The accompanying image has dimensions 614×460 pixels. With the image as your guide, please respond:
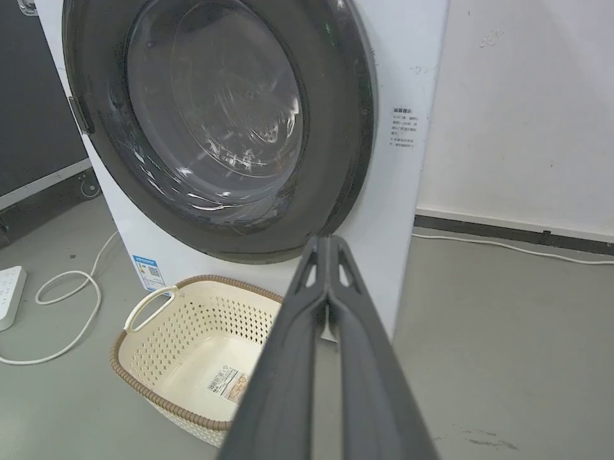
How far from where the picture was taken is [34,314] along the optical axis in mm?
799

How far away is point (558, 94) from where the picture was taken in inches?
28.10

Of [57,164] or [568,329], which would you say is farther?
[57,164]

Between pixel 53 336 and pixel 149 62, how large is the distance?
67.2cm

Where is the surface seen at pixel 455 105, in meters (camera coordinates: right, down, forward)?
(0.396, -0.332, 0.811)

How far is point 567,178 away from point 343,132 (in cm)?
78.9

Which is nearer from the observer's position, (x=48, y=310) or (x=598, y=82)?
(x=598, y=82)

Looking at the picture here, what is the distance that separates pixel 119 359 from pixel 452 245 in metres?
0.89

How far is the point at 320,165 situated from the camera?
411 millimetres

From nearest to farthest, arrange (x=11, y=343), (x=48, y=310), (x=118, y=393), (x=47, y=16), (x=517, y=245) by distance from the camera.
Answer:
(x=47, y=16) < (x=118, y=393) < (x=11, y=343) < (x=48, y=310) < (x=517, y=245)

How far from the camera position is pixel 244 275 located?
0.64 meters

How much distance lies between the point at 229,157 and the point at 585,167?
2.938 feet

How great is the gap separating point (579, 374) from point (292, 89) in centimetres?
75.5

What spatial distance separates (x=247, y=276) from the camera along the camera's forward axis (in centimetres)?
63.4

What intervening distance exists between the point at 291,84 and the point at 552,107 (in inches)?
27.95

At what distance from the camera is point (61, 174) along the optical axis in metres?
1.16

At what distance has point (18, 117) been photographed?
99.4cm

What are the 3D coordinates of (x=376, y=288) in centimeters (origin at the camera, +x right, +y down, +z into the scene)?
(11.7, 9.9, 52.6)

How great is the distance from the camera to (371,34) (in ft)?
1.11

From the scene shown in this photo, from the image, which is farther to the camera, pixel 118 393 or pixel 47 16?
pixel 118 393

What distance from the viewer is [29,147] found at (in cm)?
104.2

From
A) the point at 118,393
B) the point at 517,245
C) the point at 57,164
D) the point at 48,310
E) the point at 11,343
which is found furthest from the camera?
the point at 57,164

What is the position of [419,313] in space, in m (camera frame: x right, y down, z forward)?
(0.271, 0.200, 0.741)
